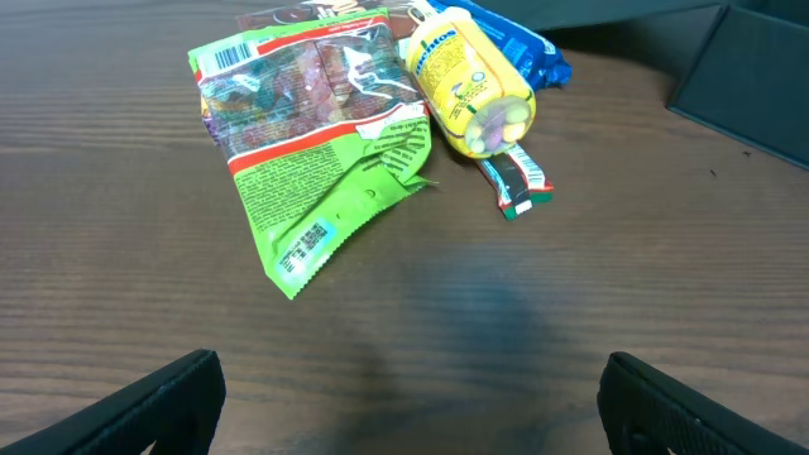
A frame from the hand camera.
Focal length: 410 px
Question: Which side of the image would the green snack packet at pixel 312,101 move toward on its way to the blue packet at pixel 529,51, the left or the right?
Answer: right

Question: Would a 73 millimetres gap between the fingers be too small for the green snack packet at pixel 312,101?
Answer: yes

